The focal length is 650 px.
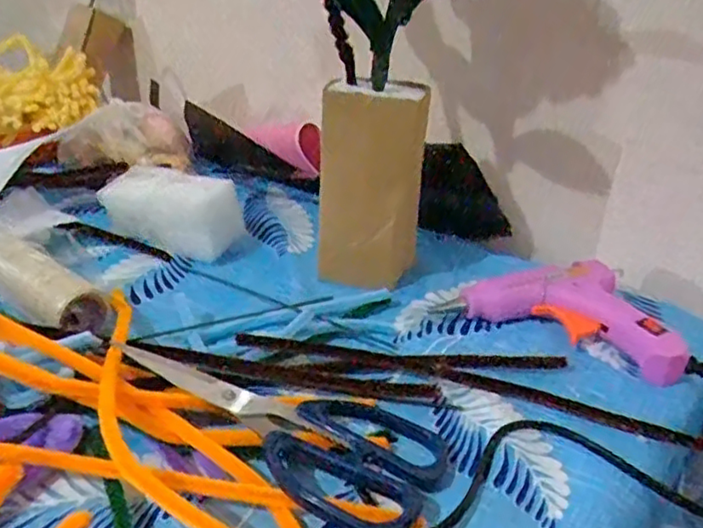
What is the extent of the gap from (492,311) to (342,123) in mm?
152

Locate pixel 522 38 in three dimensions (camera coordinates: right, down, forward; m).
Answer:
(0.145, -0.190, 0.552)

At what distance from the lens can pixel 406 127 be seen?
1.350 feet

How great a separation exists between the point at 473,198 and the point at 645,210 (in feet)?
0.423

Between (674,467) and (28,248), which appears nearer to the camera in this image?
(674,467)

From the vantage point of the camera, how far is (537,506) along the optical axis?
286 millimetres

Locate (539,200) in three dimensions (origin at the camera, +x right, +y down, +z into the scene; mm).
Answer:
(149, -50, 517)

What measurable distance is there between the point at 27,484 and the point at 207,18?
52.8 cm

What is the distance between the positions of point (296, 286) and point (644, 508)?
0.815 ft

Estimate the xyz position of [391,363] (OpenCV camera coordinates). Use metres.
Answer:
(0.023, 0.055, 0.364)

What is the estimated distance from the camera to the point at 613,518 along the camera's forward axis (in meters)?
0.280

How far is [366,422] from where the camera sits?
32.4 centimetres

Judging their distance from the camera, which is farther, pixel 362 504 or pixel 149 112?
pixel 149 112

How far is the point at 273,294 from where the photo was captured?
0.438 meters

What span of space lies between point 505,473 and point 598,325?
0.438 feet

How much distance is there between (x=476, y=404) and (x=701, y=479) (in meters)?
0.111

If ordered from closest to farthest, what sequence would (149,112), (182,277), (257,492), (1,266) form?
(257,492), (1,266), (182,277), (149,112)

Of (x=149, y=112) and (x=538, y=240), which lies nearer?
(x=538, y=240)

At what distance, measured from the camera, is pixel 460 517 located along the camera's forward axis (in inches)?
10.97

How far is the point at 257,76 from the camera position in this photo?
2.168 ft

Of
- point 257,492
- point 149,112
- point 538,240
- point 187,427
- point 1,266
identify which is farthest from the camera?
point 149,112

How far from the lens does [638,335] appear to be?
1.228 ft

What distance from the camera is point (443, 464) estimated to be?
0.305m
